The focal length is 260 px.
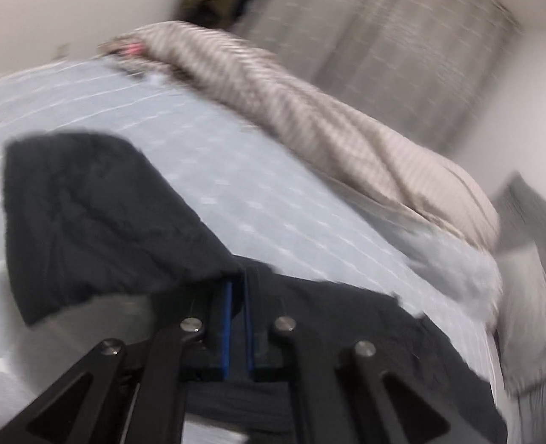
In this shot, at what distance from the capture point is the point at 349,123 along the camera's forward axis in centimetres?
63.0

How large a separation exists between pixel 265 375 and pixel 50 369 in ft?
0.61

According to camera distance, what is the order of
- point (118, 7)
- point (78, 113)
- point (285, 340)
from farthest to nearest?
point (118, 7) → point (78, 113) → point (285, 340)

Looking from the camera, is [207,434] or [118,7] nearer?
[207,434]

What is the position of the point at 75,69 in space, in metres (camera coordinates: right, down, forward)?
(-0.459, -0.371, 0.411)

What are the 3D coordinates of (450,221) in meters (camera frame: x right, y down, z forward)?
(0.533, 0.003, 0.648)

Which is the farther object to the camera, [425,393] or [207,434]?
[207,434]

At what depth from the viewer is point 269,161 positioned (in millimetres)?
581

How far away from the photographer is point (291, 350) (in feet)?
0.24

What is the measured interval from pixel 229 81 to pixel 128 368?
0.64 meters

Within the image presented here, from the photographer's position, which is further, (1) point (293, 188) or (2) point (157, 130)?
(1) point (293, 188)

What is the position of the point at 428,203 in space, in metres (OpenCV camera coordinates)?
(0.429, -0.047, 0.624)

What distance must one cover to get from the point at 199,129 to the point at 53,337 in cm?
47.4

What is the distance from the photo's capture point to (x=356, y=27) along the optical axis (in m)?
1.38

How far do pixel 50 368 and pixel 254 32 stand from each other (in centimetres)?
191.2

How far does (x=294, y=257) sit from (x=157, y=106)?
0.42 meters

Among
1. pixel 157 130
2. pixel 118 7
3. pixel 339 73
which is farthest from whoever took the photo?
pixel 339 73

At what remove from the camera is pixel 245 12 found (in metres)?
1.35

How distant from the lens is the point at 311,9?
1.33m

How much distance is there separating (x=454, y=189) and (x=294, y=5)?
154.4 centimetres

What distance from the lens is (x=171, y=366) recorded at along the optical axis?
0.06m

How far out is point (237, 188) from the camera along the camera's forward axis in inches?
17.38

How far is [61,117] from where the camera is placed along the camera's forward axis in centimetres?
29.5
